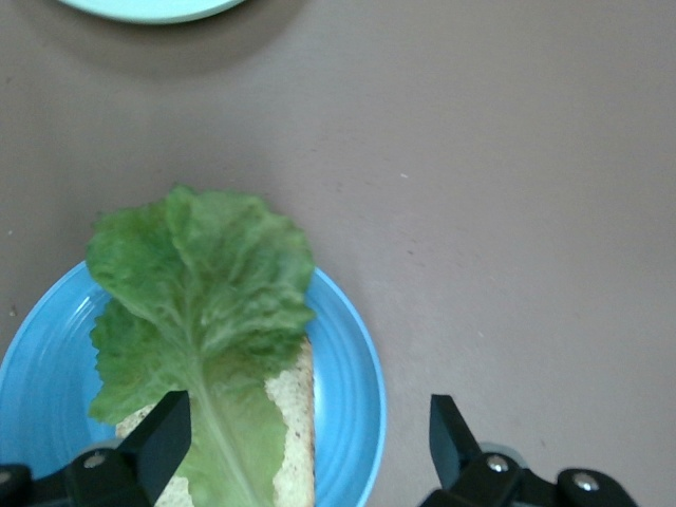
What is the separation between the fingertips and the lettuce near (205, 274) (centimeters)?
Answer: 7.9
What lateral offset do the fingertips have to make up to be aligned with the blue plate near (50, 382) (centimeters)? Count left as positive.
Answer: 13.8
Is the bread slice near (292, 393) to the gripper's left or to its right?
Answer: left
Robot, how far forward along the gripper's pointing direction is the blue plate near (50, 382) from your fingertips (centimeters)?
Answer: 4.4
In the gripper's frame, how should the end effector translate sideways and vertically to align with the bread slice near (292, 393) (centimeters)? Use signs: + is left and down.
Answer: 1.5, 2.1
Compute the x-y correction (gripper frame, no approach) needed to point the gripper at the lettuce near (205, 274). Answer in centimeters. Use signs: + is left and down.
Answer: 5.3, -4.7
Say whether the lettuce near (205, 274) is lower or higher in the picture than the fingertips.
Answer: higher
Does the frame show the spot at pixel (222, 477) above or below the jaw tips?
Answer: below
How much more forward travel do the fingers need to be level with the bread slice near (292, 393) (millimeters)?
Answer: 54
